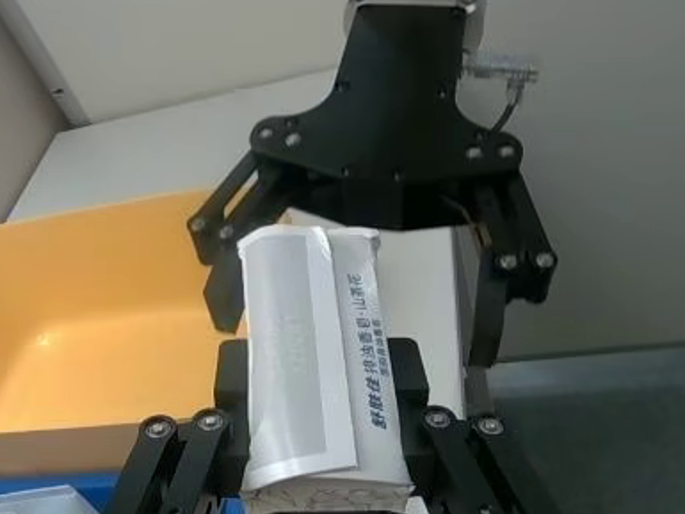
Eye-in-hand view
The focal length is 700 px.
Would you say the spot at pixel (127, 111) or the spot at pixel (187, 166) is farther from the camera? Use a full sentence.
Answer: When the spot at pixel (127, 111) and the spot at pixel (187, 166) are compared by camera distance, the farther is the spot at pixel (127, 111).
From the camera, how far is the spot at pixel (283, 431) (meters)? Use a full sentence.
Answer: In camera coordinates, the spot at pixel (283, 431) has a depth of 0.143 m.
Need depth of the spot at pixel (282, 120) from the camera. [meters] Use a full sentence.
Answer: The camera is separated from the spot at pixel (282, 120) by 0.240 m.
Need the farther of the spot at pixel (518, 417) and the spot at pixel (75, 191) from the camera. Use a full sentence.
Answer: Depth comparison of the spot at pixel (518, 417) and the spot at pixel (75, 191): the farther is the spot at pixel (518, 417).
